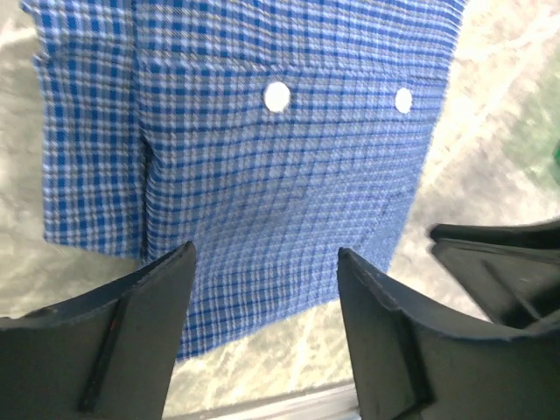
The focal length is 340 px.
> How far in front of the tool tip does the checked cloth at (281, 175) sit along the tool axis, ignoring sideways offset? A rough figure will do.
5 centimetres
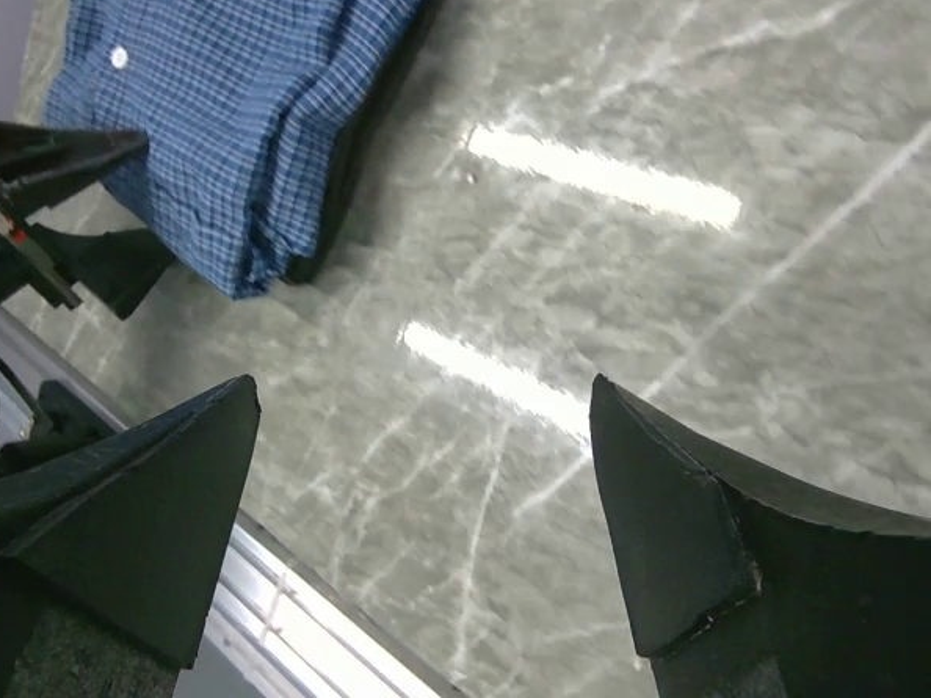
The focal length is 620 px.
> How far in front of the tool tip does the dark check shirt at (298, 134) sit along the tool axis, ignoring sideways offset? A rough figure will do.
19 centimetres
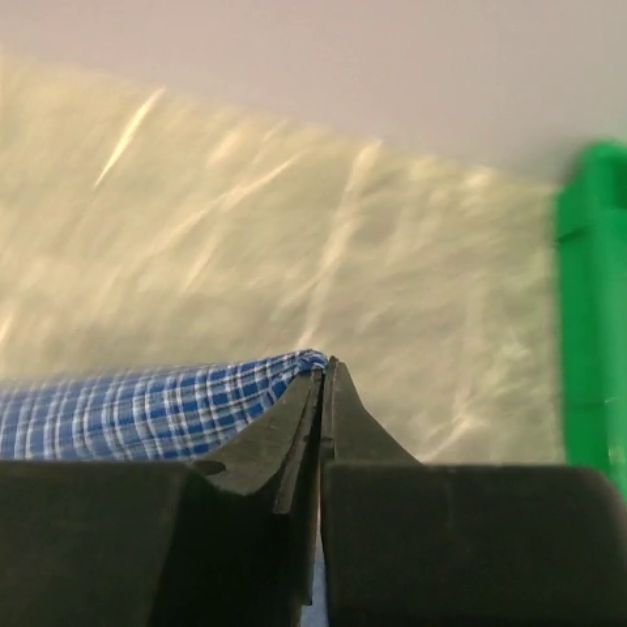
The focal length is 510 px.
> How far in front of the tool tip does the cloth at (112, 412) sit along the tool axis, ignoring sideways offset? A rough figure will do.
4 centimetres
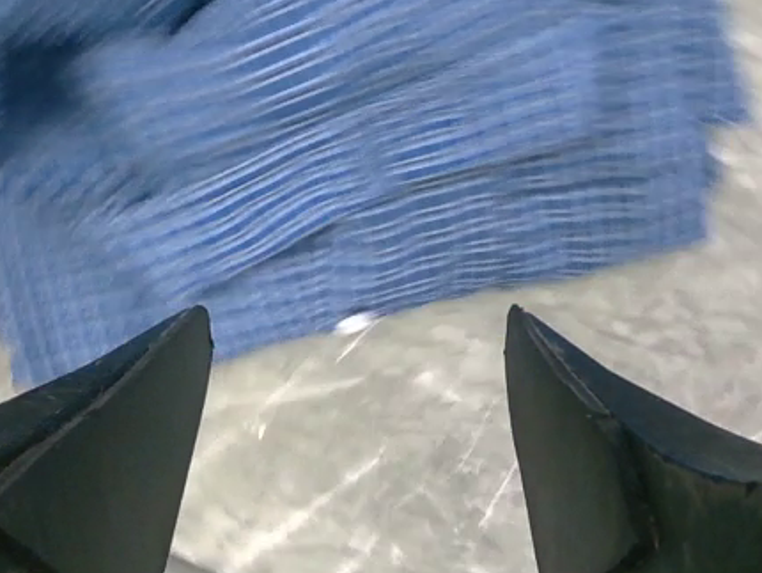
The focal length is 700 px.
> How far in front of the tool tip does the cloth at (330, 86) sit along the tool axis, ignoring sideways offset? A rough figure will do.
11 centimetres
